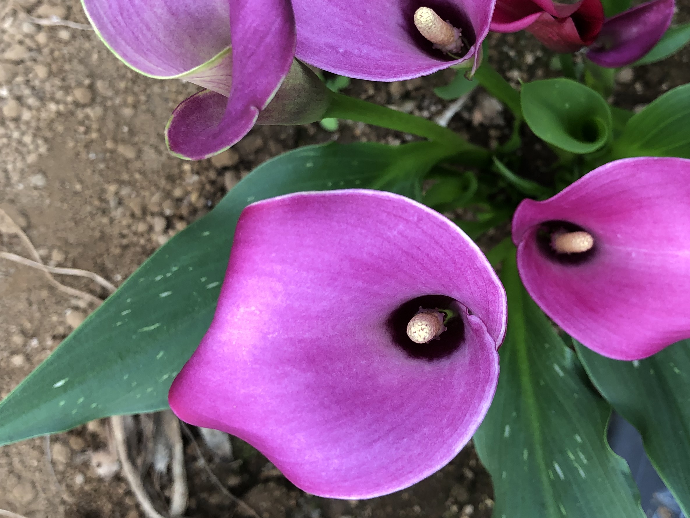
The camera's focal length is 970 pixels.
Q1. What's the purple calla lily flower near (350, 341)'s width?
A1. ~7.5 cm

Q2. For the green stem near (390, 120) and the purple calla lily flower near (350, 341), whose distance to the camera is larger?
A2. the green stem

